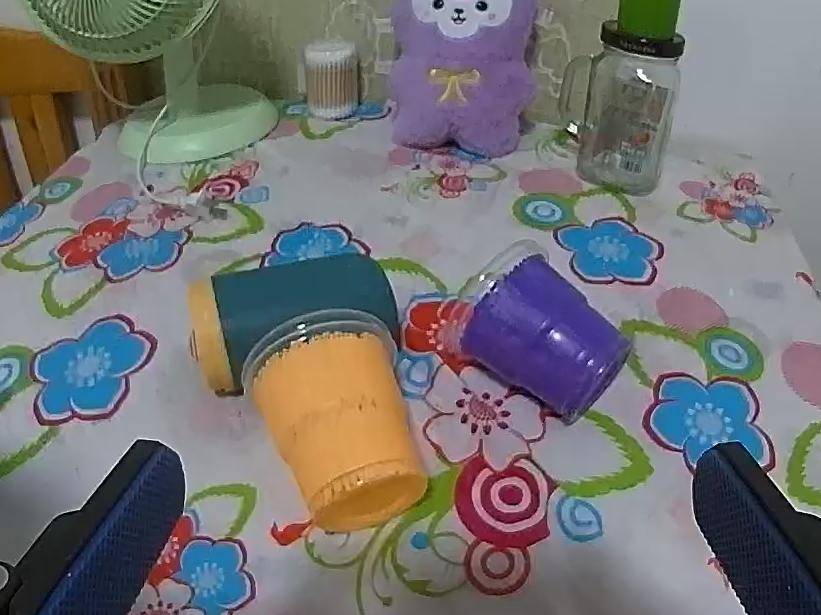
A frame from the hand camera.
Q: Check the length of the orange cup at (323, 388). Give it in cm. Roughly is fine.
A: 10 centimetres
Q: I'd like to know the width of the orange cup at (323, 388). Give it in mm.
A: 60 millimetres
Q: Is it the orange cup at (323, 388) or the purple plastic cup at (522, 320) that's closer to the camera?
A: the orange cup
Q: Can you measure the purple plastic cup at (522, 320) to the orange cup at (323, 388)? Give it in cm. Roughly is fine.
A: 11 centimetres
